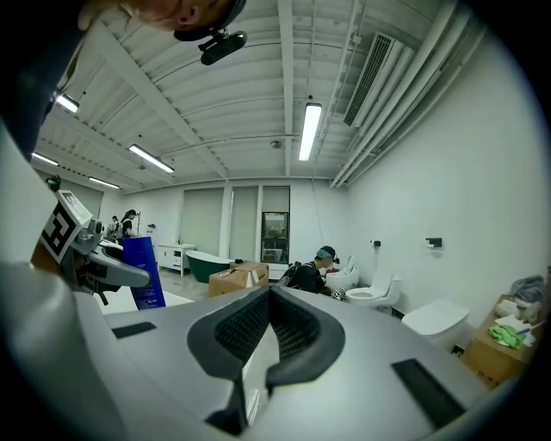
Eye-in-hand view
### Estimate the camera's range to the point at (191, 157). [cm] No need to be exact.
251 centimeters

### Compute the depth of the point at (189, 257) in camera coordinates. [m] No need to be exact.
2.68 meters

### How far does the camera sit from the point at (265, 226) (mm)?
3411 millimeters

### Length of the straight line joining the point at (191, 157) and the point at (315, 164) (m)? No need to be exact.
2.87 meters

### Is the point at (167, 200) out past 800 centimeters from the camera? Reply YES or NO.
NO

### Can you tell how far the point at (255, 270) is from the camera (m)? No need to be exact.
1.79 meters

